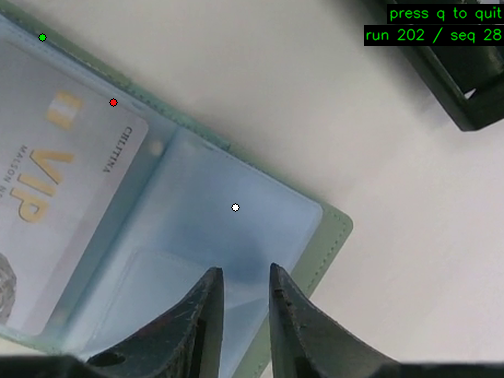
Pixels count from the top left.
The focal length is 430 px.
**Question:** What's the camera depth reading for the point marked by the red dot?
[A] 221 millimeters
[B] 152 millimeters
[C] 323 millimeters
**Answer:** [B]

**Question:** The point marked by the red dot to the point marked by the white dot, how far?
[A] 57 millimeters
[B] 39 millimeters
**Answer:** [A]

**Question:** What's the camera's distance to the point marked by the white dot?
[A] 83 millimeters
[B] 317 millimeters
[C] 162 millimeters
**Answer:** [C]

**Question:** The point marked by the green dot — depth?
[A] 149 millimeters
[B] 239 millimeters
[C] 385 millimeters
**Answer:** [A]

